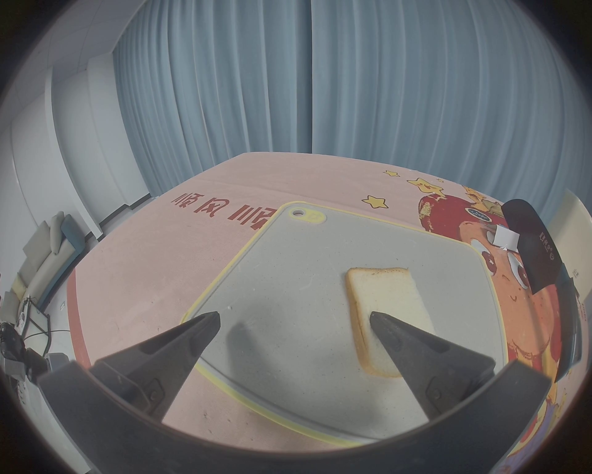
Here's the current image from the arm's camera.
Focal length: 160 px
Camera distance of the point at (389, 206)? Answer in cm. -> about 20.2 centimeters
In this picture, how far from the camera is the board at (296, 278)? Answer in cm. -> about 12.5 centimeters
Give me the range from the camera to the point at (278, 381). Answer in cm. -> about 7.2 centimeters
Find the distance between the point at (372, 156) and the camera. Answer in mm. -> about 769 millimeters
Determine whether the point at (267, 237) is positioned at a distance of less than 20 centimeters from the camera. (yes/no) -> yes
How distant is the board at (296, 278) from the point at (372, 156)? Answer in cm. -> about 90.5 centimeters
